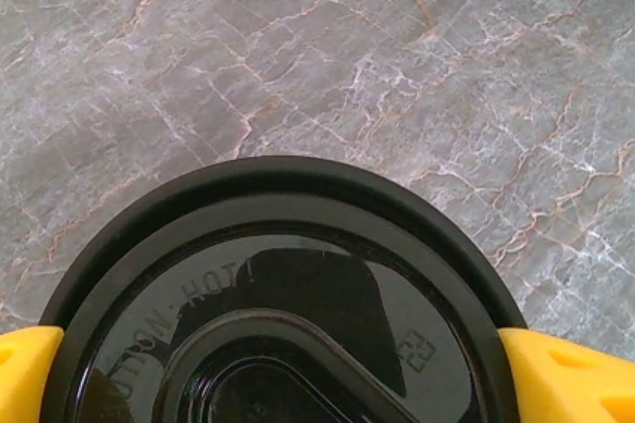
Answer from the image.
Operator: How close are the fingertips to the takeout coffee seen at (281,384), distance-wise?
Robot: 0.008m.
